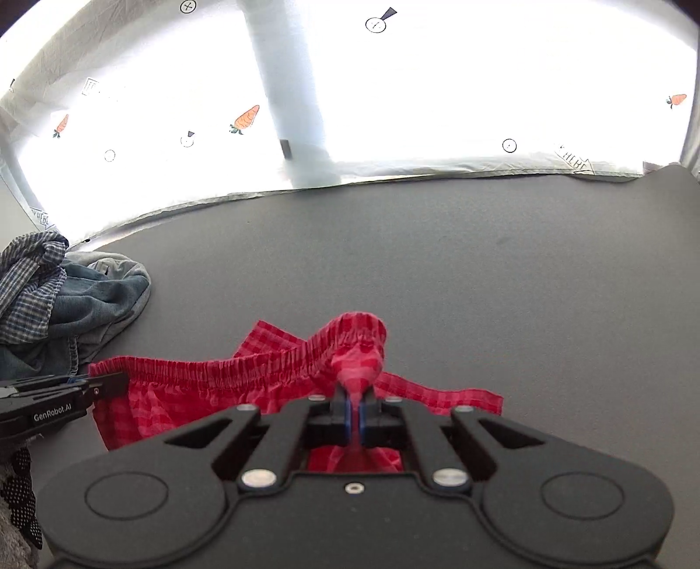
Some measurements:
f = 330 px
For this photo, is point [485, 350] or point [309, 266] closer to the camera? -> point [485, 350]
Estimate, in the real 3D scene, the distance from point [192, 349] to point [309, 266]. (in cm) Don't use digits. -> nineteen centimetres
Depth reading at point [192, 349]? (in cm) Don't use digits. -> thirty-seven centimetres
How much more depth does point [262, 125] have than point [499, 345]? (in cm) Don't use digits. -> eighteen centimetres
